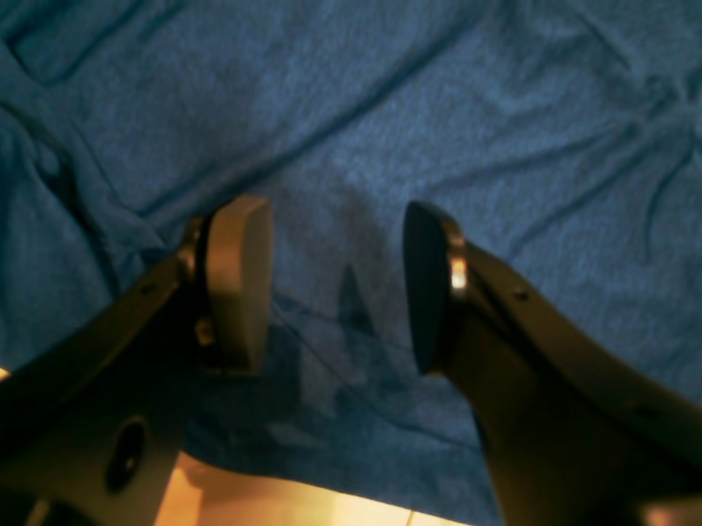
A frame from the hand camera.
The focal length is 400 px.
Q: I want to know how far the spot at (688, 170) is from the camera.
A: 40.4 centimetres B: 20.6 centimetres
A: B: 20.6 centimetres
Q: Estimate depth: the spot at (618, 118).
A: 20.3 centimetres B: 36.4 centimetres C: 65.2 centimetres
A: A: 20.3 centimetres
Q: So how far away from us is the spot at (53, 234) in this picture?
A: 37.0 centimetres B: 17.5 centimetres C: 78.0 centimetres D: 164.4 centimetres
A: B: 17.5 centimetres
